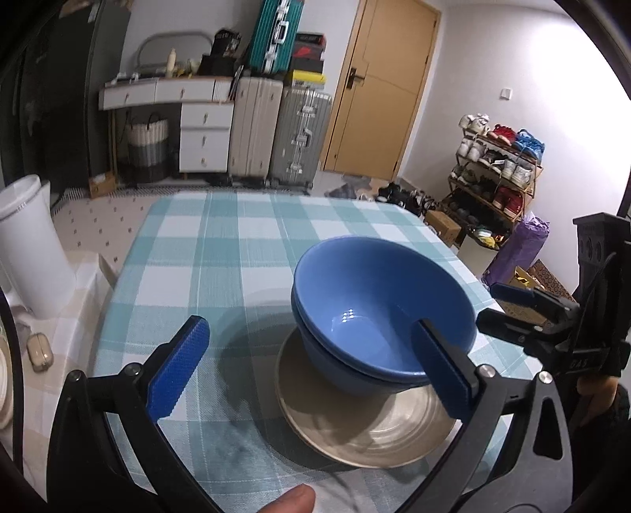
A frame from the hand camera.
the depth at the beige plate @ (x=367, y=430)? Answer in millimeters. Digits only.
197
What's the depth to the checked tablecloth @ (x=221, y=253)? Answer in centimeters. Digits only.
40.5
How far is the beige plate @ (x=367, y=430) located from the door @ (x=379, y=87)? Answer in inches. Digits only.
111.2
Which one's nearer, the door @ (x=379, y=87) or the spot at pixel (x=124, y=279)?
spot at pixel (x=124, y=279)
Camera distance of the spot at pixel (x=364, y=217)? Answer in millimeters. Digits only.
661
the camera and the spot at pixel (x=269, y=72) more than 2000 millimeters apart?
No.
